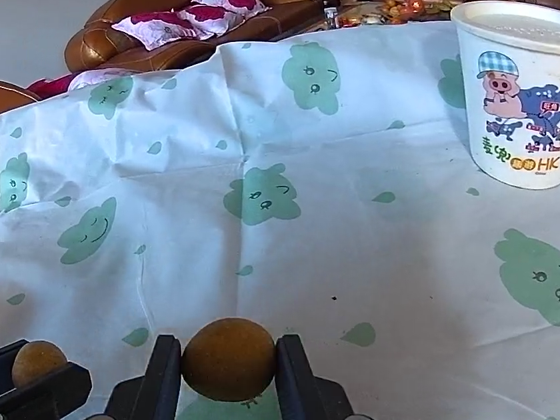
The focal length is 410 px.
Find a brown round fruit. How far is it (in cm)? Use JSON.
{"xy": [228, 361], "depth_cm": 11.2}
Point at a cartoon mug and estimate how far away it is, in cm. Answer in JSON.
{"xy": [532, 64], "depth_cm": 14.4}
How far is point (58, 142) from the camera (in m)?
0.345
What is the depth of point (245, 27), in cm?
242.3
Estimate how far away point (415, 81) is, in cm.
26.5
